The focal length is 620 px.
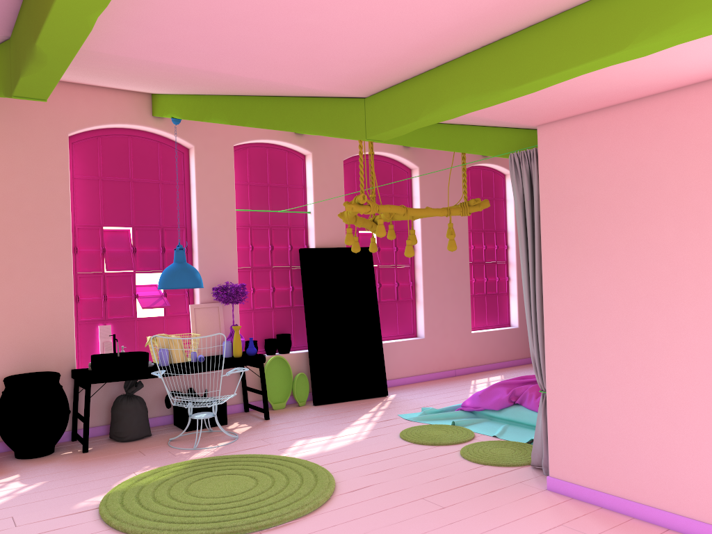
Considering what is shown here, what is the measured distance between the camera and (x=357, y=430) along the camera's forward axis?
23.2 ft

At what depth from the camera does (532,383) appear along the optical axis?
727 cm

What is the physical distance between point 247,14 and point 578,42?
146 centimetres

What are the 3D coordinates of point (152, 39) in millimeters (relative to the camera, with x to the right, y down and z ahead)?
(-965, -1114, 2925)

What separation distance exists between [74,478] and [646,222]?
5302mm

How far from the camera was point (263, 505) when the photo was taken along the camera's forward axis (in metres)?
4.70

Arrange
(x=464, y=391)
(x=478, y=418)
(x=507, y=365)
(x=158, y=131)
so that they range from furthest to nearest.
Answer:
1. (x=507, y=365)
2. (x=464, y=391)
3. (x=158, y=131)
4. (x=478, y=418)

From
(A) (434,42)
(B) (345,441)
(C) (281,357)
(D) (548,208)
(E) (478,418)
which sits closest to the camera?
(A) (434,42)

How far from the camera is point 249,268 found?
862cm

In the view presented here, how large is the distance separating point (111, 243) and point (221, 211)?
4.70 feet

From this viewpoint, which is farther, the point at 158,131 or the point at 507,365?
the point at 507,365

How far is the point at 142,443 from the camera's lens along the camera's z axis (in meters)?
6.84

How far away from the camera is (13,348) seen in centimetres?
676

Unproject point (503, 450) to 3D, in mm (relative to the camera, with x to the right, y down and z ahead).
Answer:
(1433, 1714, 5979)

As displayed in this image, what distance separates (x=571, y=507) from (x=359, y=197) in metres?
3.06

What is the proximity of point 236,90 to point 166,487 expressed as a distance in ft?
10.9

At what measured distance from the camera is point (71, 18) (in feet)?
6.72

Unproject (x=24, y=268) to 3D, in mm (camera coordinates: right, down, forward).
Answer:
(-3672, -67, 6834)

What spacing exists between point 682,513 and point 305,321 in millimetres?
5527

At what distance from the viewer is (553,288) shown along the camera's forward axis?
16.0 feet

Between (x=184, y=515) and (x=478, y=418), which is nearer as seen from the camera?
(x=184, y=515)

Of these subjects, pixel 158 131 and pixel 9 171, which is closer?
pixel 9 171

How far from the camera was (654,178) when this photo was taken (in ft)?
13.7
